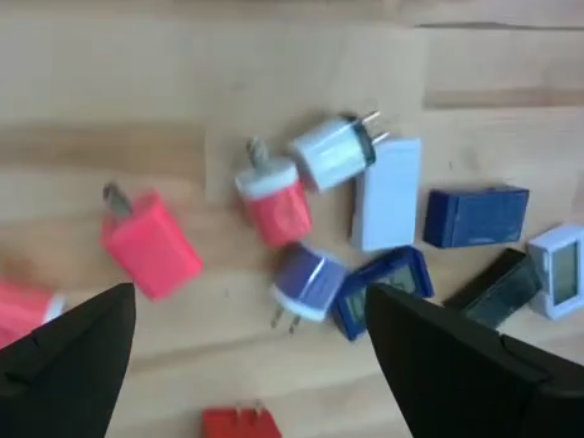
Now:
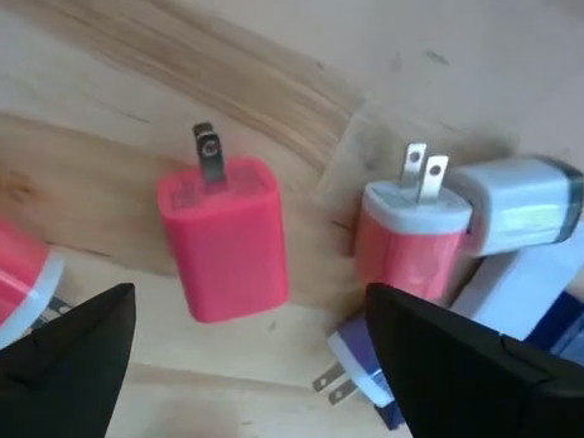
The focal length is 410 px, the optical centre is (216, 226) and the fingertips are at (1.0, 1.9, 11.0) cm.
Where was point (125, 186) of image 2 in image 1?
[85, 238]
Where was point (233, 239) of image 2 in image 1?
[146, 242]
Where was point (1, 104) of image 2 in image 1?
out of view
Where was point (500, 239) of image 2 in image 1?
[329, 176]
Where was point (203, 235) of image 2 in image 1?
[127, 247]
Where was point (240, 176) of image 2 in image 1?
[141, 205]
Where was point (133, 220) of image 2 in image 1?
[99, 258]
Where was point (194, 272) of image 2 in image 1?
[134, 271]
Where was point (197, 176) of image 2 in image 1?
[113, 215]
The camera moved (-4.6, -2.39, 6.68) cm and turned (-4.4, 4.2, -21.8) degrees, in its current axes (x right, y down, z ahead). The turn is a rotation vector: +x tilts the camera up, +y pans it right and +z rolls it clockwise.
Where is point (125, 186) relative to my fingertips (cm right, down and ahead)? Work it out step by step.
Same point in image 1: (85, 238)
Lens distortion: small
Corrected for the turn = (85, 238) rotated by (4.4, -4.2, 21.8) degrees = (62, 150)
Shift in x = 62 - 125 = -63 px
Pixels from centre = 62 - 216 = -154 px
Depth = (focal length * move right - pixels from centre * move ahead) / shift = (410 * (-4.6) - (-154) * 6.68) / (-63) = (-1886 - (-1028.72)) / (-63) = -857.28 / (-63) = 13.6 cm
Right of the camera = (x - centre x) * depth / focal length = (125 - 216) * 13.6 / 410 = -3.0 cm
Down from the camera = (y - centre y) * depth / focal length = (186 - 226) * 13.6 / 410 = -1.3 cm
Offset = (right, down, depth) - fingertips = (-3.0, -1.3, 13.6) - (1.0, 1.9, 11.0) = (-4.0, -3.2, 2.6) cm
Is that point where the fingertips would close? no
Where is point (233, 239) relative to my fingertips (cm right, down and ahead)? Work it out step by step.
Same point in image 1: (146, 242)
Lens distortion: small
Corrected for the turn = (146, 242) rotated by (4.4, -4.2, 21.8) degrees = (120, 178)
Shift in x = 120 - 233 = -113 px
Pixels from centre = 120 - 216 = -96 px
Depth = (focal length * move right - pixels from centre * move ahead) / shift = (410 * (-4.6) - (-96) * 6.68) / (-113) = (-1886 - (-641.28)) / (-113) = -1244.72 / (-113) = 11.0 cm
Right of the camera = (x - centre x) * depth / focal length = (233 - 216) * 11.0 / 410 = 0.5 cm
Down from the camera = (y - centre y) * depth / focal length = (239 - 226) * 11.0 / 410 = 0.3 cm
Offset = (right, down, depth) - fingertips = (0.5, 0.3, 11.0) - (1.0, 1.9, 11.0) = (-0.5, -1.6, 0.0) cm
Is that point where the fingertips would close? maybe
